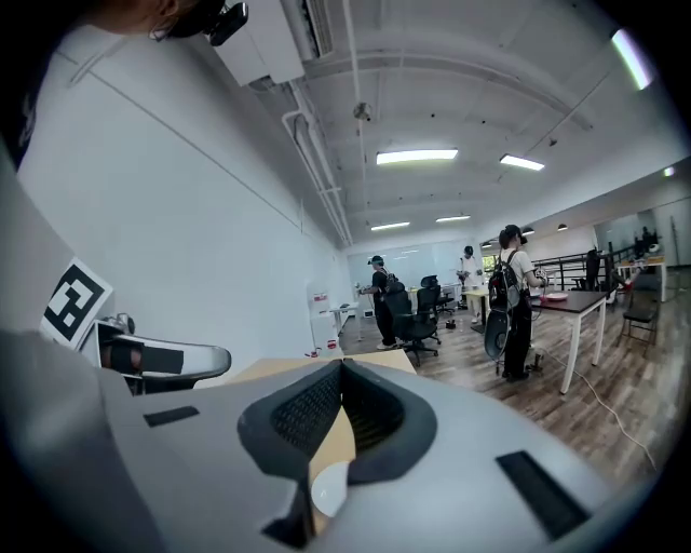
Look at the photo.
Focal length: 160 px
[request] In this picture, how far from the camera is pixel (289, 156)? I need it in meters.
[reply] 2.037 m
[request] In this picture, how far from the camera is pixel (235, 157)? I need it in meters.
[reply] 0.950 m
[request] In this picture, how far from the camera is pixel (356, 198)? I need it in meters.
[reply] 4.216 m
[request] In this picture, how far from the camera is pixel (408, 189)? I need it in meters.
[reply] 3.981 m
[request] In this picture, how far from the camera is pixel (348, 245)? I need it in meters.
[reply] 4.930 m
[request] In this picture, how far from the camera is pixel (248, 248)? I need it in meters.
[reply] 1.112 m
